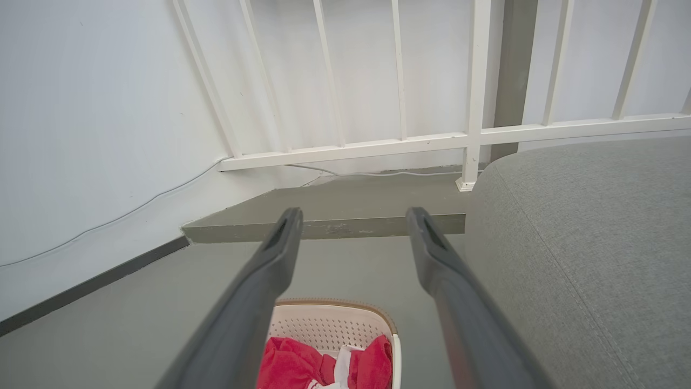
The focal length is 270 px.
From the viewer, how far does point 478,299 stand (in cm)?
6.9

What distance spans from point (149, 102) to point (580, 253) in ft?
3.337

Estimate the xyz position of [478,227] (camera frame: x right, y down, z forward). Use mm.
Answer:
(232, 61, 462)

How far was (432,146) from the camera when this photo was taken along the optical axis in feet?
2.602

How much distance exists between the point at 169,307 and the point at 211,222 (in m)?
0.302

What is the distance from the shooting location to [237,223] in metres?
0.899

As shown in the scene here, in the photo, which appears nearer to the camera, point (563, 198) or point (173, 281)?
point (563, 198)

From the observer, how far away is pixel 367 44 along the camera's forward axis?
897 millimetres

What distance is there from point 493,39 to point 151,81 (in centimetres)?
106.9

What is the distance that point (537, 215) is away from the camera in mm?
333

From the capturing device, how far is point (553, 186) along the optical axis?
355 millimetres

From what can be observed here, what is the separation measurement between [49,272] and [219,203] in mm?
527

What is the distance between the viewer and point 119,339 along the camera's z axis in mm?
648

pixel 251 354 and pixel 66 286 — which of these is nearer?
pixel 251 354

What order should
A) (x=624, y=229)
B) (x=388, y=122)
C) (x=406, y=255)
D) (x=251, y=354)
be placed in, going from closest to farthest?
(x=251, y=354) < (x=624, y=229) < (x=406, y=255) < (x=388, y=122)

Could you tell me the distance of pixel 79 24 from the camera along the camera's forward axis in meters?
0.626

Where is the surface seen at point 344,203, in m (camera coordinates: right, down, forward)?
(-0.003, 0.039, 0.906)

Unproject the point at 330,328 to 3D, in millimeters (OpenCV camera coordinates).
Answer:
(-29, 266, 515)

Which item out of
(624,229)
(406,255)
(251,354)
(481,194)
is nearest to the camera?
(251,354)

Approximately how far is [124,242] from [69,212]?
0.174 meters

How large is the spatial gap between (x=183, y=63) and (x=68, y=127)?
1.153 ft

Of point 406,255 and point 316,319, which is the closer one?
point 316,319

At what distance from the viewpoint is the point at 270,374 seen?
433 millimetres
